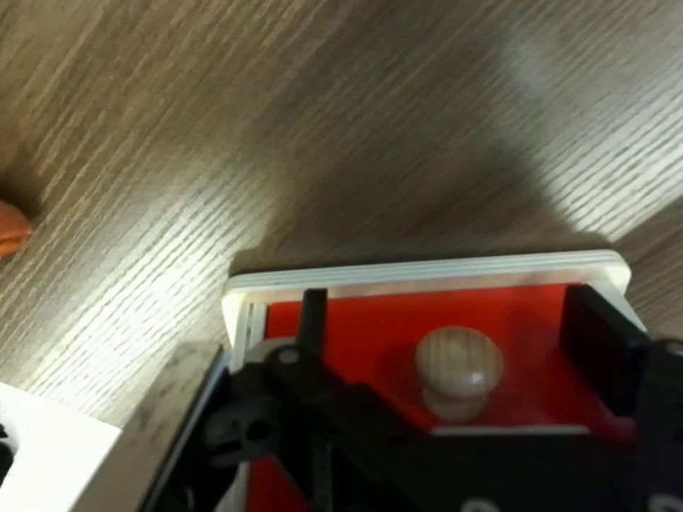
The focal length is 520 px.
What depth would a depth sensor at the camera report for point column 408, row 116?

157 millimeters.

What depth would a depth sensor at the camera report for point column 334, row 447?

95 millimeters.

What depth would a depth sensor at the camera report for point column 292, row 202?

175 millimeters.

